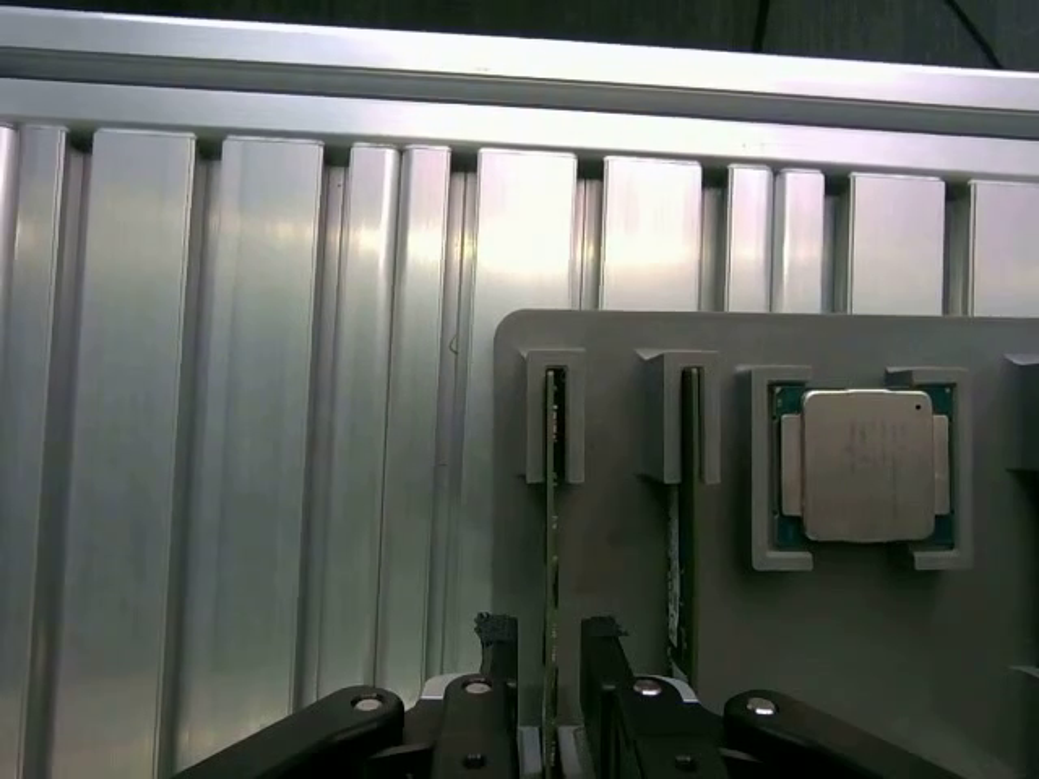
1. Could you tell me the width of the square silver processor chip?
A: 8 centimeters
B: 1 centimeter
C: 2 centimeters
D: 4 centimeters
D
